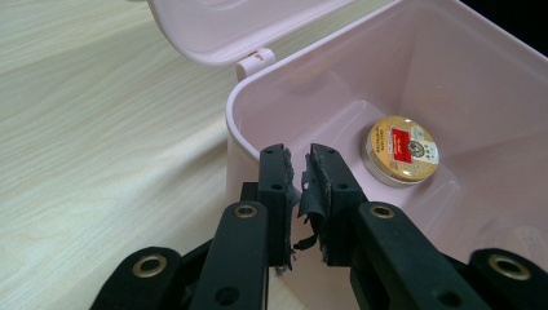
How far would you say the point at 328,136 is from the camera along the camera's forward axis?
286 mm

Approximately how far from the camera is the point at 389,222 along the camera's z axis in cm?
6.8

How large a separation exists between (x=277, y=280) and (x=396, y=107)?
8.39 inches

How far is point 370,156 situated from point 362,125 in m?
0.05

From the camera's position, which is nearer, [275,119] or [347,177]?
[347,177]

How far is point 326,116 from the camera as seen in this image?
28.4cm

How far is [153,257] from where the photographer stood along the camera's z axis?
6.1cm

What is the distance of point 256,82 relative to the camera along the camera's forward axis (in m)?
0.12

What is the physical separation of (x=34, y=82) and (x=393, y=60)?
0.33 m

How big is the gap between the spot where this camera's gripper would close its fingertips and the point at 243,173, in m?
0.02

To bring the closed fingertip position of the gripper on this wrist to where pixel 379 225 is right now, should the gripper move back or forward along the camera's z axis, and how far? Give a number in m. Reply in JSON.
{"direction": "back", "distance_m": 0.047}

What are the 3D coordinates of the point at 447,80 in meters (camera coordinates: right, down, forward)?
(0.153, -0.066, 0.246)

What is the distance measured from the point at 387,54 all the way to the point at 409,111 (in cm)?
7.0

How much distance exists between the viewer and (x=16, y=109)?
9.46 inches

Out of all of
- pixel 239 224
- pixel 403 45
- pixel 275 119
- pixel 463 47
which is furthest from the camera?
pixel 403 45

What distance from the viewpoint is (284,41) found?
0.35 metres

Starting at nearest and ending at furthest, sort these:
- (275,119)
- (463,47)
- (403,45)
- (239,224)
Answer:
(239,224)
(275,119)
(463,47)
(403,45)

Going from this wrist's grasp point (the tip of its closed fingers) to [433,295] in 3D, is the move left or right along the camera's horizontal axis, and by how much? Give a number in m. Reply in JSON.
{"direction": "right", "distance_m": 0.018}

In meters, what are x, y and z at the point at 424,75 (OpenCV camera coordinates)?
(0.140, -0.074, 0.259)

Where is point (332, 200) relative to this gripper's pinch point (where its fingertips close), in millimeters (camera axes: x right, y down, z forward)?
(7, 5, -35)

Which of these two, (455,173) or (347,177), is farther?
(455,173)

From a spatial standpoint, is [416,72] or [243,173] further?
[416,72]

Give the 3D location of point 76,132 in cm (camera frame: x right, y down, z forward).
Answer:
(-17.0, -2.0, 24.0)

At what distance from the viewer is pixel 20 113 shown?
0.24 metres

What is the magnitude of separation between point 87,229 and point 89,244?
0.01m

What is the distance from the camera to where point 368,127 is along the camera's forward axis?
301 millimetres
